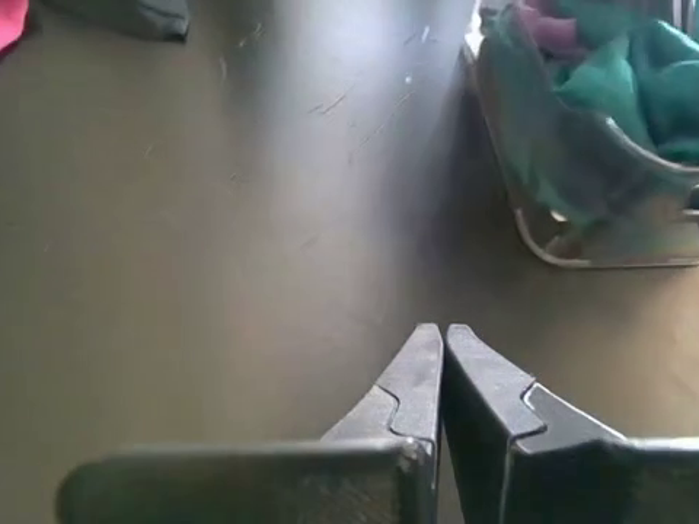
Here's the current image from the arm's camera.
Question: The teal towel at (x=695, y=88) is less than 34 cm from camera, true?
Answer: Yes

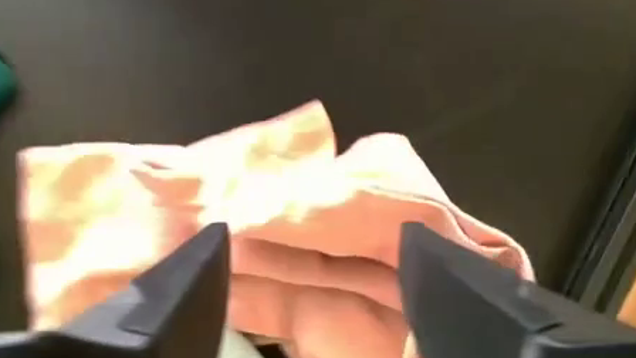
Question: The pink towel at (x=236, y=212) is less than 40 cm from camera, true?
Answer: Yes

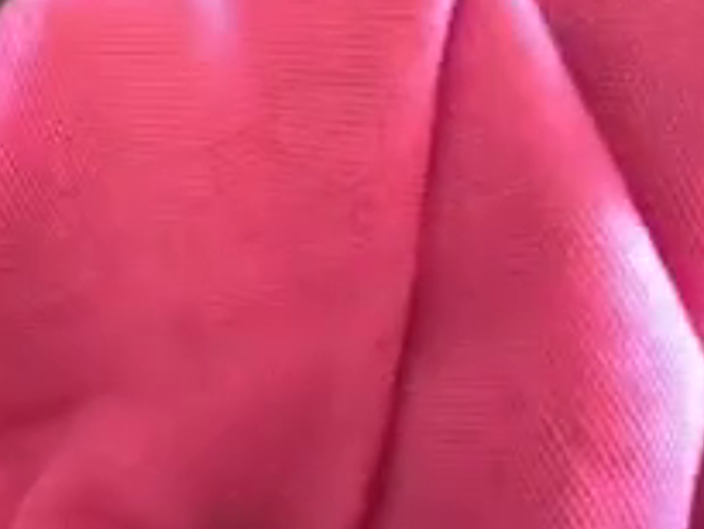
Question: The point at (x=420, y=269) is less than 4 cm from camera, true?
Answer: No

